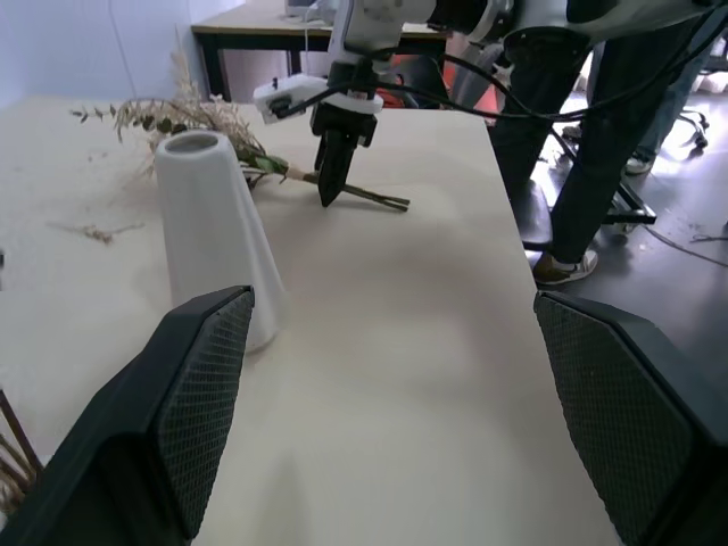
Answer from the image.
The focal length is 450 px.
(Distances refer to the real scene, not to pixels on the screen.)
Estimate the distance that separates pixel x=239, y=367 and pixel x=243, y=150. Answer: The distance is about 42.1 cm.
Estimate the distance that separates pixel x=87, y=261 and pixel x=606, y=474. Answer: The distance is about 46.4 cm.
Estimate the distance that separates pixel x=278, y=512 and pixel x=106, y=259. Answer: The distance is about 30.7 cm.
